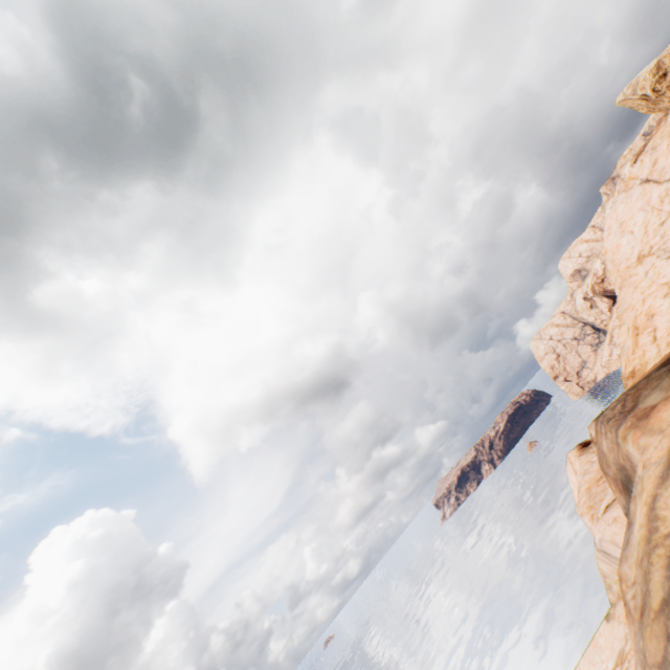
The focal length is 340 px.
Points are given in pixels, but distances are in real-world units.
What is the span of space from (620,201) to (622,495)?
16.1 m

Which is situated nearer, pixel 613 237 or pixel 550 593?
pixel 613 237

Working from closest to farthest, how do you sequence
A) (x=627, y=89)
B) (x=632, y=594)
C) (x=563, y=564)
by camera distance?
(x=632, y=594) → (x=563, y=564) → (x=627, y=89)

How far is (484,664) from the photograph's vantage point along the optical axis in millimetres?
58625

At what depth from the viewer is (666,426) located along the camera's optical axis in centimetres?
757

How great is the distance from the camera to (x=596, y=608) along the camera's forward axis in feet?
148

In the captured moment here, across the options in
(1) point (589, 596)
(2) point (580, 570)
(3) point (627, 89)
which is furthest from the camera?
(3) point (627, 89)

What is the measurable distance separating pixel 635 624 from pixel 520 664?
66347 mm

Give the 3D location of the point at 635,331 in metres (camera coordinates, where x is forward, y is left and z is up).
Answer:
(15.27, -13.72, 0.17)

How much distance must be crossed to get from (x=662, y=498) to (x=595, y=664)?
1097 centimetres

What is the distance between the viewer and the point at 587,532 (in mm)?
60125

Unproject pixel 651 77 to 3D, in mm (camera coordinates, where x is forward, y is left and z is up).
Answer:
(65375, -61800, 50155)

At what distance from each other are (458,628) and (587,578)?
4276cm

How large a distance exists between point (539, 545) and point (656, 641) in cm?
8789

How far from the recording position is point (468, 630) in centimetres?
7294

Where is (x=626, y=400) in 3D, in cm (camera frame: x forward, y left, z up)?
(984, -857, -192)

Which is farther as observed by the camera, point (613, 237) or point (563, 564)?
point (563, 564)

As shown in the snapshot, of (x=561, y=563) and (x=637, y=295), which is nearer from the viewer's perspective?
(x=637, y=295)

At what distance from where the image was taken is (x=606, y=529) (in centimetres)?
1359

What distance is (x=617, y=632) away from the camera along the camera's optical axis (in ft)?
39.2

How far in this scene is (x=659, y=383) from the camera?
8.81m

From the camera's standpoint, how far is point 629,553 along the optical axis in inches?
280

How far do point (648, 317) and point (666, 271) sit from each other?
2.08 m
